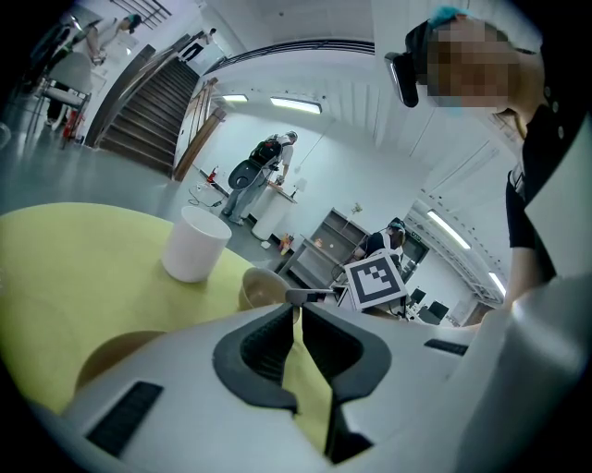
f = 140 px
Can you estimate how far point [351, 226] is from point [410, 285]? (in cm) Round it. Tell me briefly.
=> It comes to 336 cm.
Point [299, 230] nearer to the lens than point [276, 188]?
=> no
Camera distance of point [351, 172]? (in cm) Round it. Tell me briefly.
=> Maybe 209 cm.
